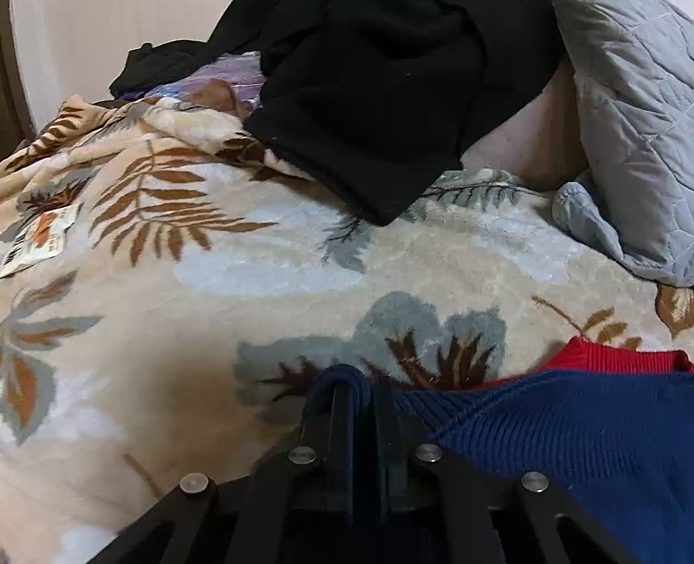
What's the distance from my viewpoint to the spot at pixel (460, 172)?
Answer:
roughly 30.4 cm
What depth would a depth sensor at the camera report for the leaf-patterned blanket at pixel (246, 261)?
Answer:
roughly 22.0 cm
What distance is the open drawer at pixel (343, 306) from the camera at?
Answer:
no open drawer in view
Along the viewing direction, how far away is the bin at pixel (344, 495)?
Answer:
not in the image
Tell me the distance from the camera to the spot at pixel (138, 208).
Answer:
roughly 23.4 cm
